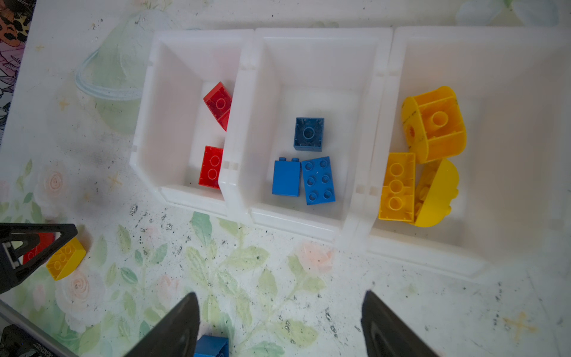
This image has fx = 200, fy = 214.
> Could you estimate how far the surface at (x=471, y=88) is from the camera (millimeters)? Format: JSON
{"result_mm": 193}
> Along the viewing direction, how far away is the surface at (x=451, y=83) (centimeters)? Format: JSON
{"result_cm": 19.1}
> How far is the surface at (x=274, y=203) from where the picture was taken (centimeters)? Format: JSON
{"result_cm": 25.3}
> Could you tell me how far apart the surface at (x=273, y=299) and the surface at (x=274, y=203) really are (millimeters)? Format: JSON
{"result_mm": 112}
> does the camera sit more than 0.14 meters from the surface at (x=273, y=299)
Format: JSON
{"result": true}
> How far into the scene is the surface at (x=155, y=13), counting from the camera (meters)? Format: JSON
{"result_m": 0.319}
